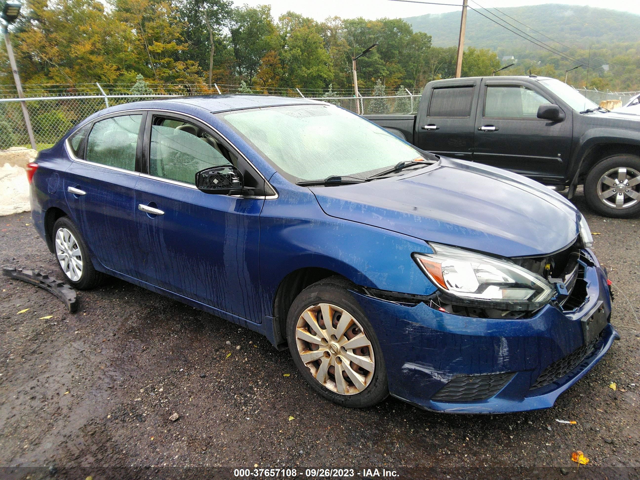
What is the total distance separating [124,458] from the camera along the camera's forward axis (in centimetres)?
233

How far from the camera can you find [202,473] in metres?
2.20

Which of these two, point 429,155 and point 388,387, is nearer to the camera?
point 388,387

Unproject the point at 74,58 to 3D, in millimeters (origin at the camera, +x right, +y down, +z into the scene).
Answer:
(-21845, -16134, 41031)

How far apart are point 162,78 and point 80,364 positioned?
47.9 metres

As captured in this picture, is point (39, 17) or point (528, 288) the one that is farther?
point (39, 17)

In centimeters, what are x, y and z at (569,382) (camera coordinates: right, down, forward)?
(122, 70, 226)

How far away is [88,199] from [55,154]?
0.85 metres

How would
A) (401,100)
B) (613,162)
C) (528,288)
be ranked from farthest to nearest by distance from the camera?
(401,100), (613,162), (528,288)

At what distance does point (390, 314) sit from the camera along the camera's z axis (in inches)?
86.2

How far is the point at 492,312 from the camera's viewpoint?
2.09 meters

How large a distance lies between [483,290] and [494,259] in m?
0.17

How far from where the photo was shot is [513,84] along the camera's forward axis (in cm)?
647

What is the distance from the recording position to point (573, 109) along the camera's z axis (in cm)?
600

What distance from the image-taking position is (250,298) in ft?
9.27

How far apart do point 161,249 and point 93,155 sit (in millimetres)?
1227

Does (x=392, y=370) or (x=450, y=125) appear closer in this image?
(x=392, y=370)

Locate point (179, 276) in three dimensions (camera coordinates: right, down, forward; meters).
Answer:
(-0.97, 0.25, 3.21)

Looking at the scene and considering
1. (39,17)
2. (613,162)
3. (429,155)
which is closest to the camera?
(429,155)

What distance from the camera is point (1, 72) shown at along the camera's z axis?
1321 inches

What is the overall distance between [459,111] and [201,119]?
491cm

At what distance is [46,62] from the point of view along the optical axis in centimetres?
4041

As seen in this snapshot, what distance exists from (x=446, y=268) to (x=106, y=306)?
3.16 m
